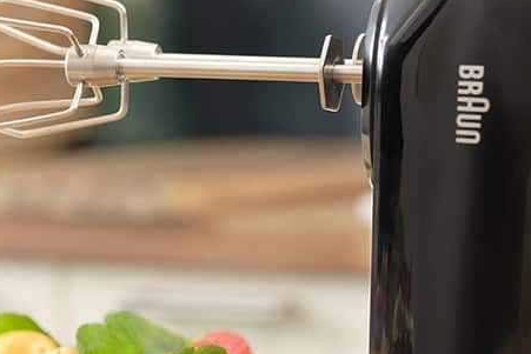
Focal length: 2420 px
The green mint leaf @ [144, 336] is how far from the camera? In centimetres, please.
65.0

